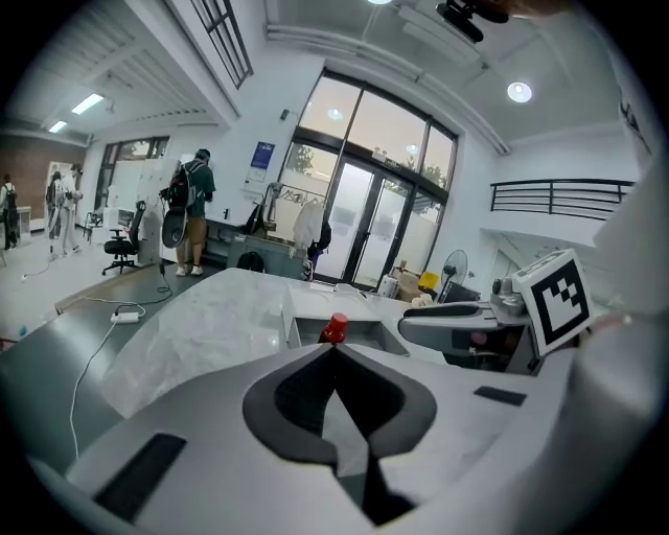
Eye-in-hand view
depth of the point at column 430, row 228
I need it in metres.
3.30 m
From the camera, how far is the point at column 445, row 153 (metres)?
2.91 m
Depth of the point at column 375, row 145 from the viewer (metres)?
2.68 m
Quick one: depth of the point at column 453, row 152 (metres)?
2.89 m
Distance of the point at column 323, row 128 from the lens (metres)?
2.45 m
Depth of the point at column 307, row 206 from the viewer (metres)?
2.52 m
